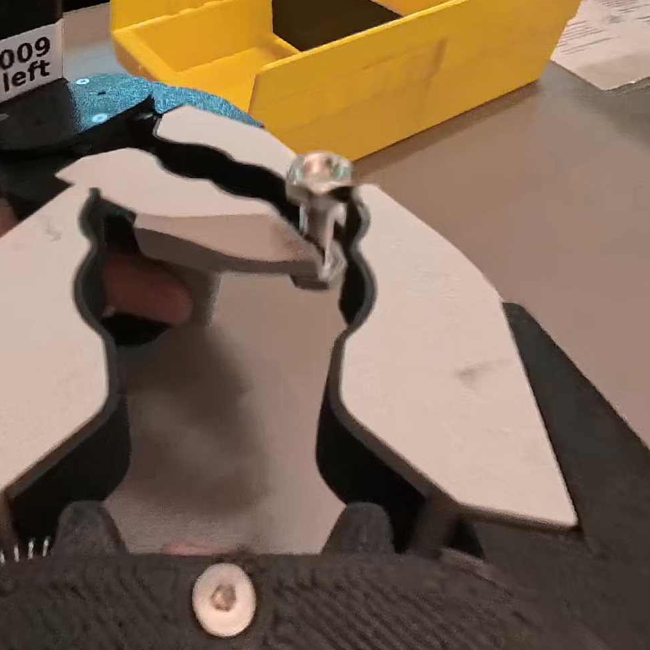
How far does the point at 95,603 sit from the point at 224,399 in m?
0.213

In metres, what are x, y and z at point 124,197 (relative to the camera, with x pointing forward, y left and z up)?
(0.154, 0.062, 0.040)

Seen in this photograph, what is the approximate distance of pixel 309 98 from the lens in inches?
11.43

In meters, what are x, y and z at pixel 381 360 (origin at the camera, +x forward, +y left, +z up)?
(0.085, -0.007, -0.004)

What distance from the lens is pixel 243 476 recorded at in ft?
0.804

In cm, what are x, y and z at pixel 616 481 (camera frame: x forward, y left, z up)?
(7.7, -3.3, -1.7)

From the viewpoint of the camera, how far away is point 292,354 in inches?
11.07

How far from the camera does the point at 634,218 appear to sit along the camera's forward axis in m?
0.352

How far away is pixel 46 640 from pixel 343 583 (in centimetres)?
2.7

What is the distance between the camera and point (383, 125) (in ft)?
1.173

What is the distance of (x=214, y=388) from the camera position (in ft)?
0.874

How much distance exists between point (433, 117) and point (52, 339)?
36.2 cm

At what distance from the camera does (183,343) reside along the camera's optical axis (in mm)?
280

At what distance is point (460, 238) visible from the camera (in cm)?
33.5

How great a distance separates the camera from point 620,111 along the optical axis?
0.418 meters
